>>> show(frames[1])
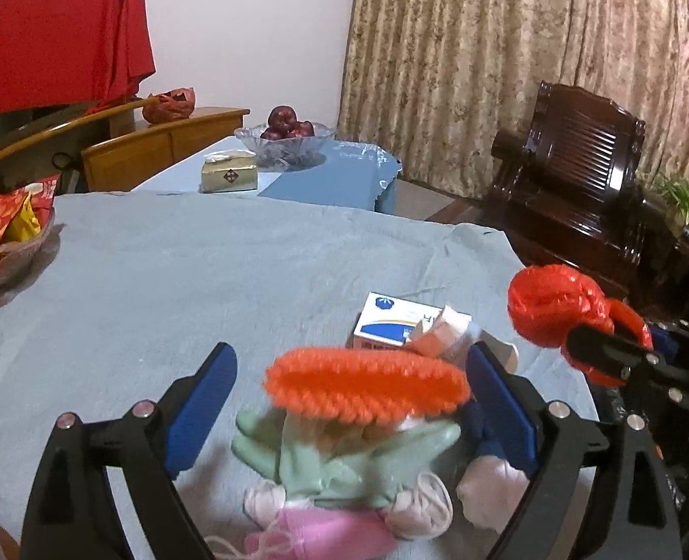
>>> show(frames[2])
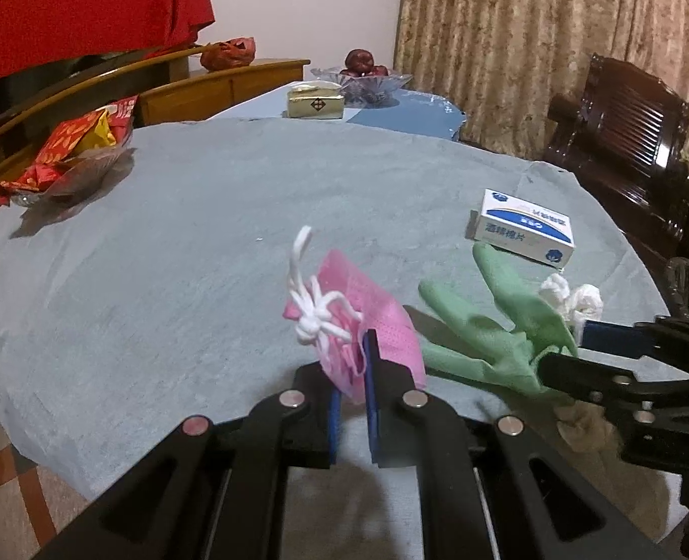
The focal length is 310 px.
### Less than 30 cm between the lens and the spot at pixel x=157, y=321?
Yes

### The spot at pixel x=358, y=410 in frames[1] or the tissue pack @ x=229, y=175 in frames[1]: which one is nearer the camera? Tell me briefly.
Looks like the spot at pixel x=358, y=410 in frames[1].

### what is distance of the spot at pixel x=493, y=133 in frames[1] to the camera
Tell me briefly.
I'd estimate 173 cm.

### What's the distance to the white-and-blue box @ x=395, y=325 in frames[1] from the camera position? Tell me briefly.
I'd estimate 27 cm.

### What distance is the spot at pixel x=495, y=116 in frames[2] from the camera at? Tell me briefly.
Roughly 181 cm.

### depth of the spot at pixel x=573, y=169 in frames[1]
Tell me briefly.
It's about 129 cm away.

